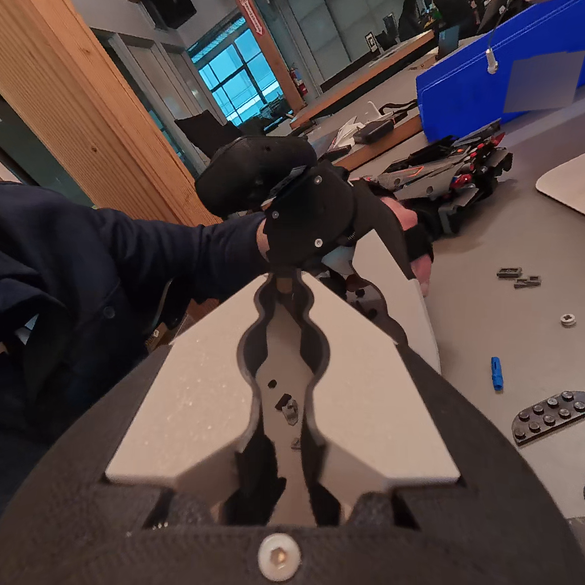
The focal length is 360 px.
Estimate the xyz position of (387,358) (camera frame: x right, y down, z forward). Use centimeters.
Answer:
(2.4, 1.7, 9.1)

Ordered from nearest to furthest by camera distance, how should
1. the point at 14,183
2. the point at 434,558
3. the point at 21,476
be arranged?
1. the point at 434,558
2. the point at 21,476
3. the point at 14,183

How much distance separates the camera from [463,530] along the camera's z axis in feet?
0.181

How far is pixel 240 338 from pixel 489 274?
28.4 centimetres

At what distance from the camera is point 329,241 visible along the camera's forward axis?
24.6 centimetres

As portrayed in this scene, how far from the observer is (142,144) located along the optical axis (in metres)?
0.791

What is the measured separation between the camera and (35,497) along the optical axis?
0.057m

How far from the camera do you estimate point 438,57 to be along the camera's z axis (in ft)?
4.721

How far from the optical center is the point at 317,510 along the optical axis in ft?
0.708

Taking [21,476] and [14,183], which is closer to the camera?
[21,476]

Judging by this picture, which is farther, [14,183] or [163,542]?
[14,183]

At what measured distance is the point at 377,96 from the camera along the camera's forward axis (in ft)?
4.709

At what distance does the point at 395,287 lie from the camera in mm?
227

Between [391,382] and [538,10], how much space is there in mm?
832

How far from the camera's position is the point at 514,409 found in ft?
0.677

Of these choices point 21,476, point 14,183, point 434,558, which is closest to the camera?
point 434,558

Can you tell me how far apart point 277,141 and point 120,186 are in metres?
0.706

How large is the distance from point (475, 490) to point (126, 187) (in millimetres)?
877

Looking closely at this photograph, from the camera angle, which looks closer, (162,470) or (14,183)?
(162,470)

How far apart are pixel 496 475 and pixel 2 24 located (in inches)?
38.52

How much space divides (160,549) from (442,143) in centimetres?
43.7

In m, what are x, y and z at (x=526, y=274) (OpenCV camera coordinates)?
(0.184, -0.013, 0.288)

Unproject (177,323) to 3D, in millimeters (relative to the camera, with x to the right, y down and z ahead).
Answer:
(-160, 44, 491)
